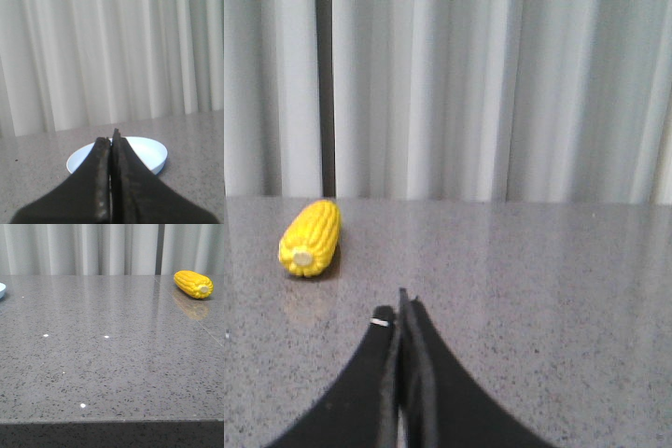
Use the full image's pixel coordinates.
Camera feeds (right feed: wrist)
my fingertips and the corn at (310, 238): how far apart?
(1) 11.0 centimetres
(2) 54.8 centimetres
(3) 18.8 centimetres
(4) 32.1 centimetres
4
